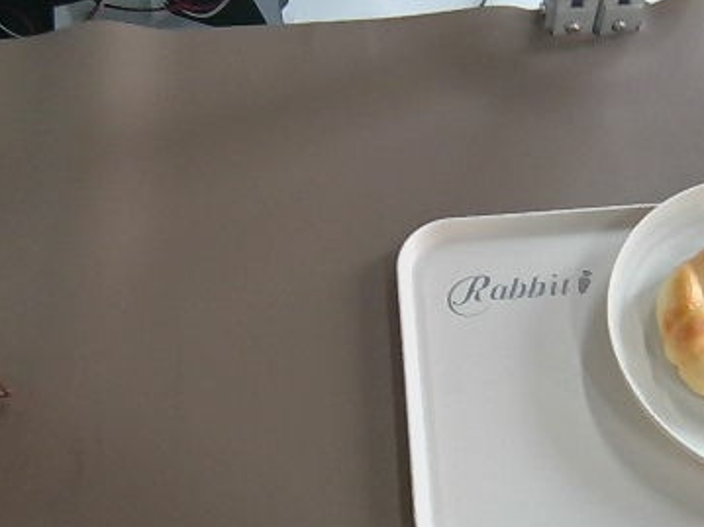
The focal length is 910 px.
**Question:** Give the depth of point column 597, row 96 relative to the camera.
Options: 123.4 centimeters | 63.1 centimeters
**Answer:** 63.1 centimeters

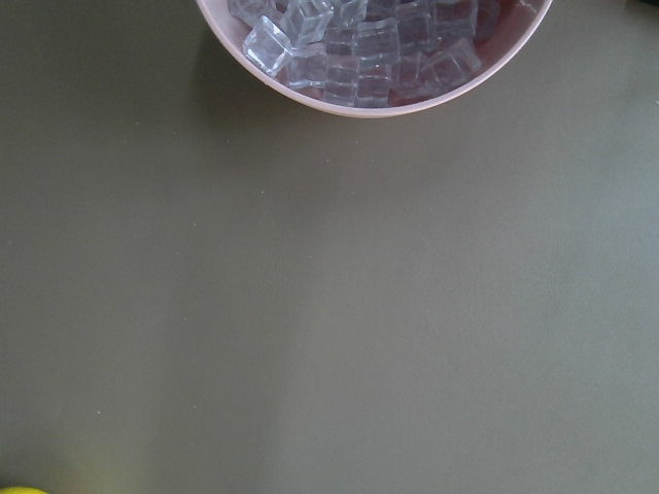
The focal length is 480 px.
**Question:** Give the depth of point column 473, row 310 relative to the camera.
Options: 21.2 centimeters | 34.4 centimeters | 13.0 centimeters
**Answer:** 34.4 centimeters

